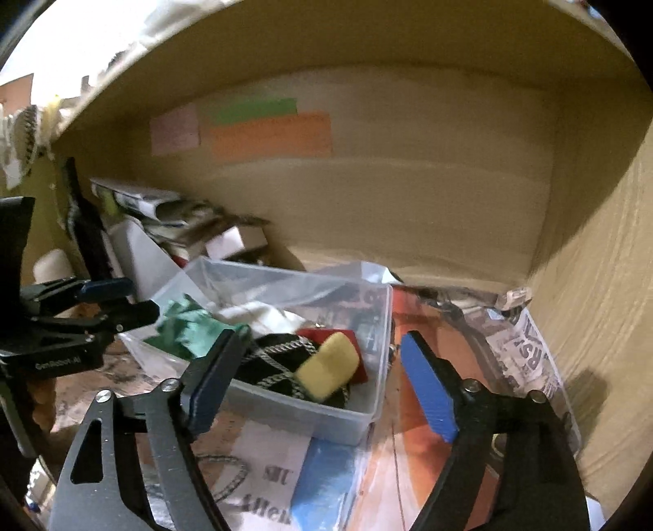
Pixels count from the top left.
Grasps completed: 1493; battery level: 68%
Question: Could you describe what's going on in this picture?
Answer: A black gripper reaches into a wooden enclosure where a clear plastic bin holds several cloths and a yellow sponge-like block. Printed papers cover the surface beneath the bin, and more papers and a small white box are piled behind it. Colored paper notes are stuck to the back wall.

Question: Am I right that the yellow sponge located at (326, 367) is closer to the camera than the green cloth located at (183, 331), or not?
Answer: Yes

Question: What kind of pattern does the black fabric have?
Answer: White chain-like lines

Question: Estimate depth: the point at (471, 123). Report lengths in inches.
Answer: 9.1 inches

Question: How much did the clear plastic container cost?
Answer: I can't tell what the container cost from a photo.

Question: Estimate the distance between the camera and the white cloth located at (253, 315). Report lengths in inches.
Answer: 11.3 inches

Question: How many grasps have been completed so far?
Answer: So far, 1493 grasps have been completed.

